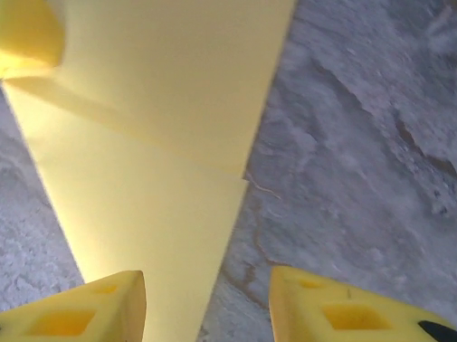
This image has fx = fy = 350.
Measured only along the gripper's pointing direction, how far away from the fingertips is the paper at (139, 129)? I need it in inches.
3.0 inches more.
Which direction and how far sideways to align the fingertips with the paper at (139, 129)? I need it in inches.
Approximately 1.1 inches left.
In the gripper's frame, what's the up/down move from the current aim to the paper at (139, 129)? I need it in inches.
You need 0.6 inches up.
